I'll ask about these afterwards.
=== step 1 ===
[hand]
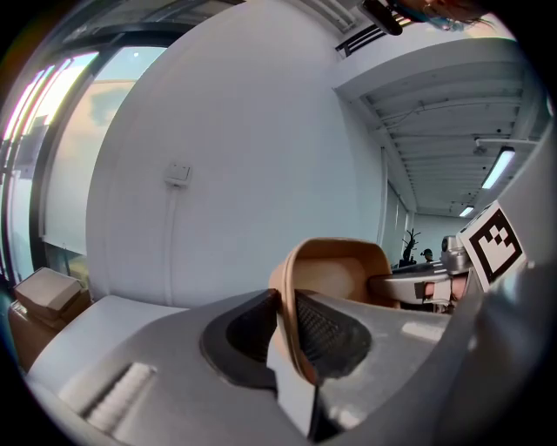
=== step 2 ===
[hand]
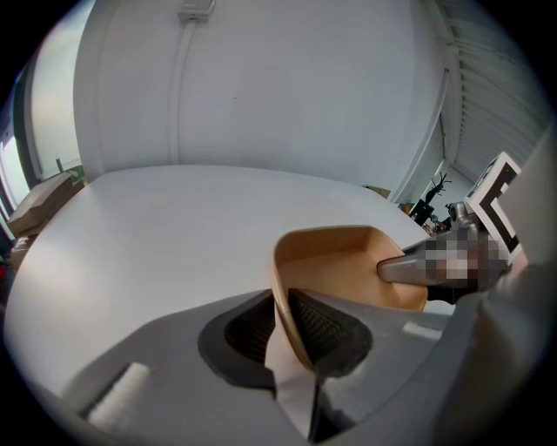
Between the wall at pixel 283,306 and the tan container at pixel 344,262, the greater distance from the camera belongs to the tan container.
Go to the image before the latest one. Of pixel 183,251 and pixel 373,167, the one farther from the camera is pixel 373,167.
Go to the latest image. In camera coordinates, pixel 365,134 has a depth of 0.54 m.
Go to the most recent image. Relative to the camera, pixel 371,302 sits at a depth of 0.13 m.
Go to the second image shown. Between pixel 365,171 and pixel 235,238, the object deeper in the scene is pixel 365,171.
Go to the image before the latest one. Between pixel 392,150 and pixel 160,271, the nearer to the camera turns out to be pixel 160,271.
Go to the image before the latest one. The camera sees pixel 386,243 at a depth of 2.06 m.
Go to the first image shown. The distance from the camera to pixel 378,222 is 1.35 m.
